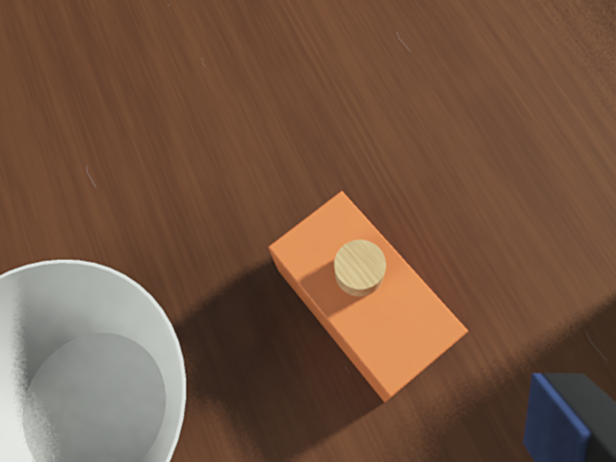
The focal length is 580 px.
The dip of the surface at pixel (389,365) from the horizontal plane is 0°.
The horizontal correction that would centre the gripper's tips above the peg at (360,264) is 2 in.
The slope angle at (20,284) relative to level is 71°.
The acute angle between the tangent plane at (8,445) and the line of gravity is 27°.
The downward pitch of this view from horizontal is 70°.
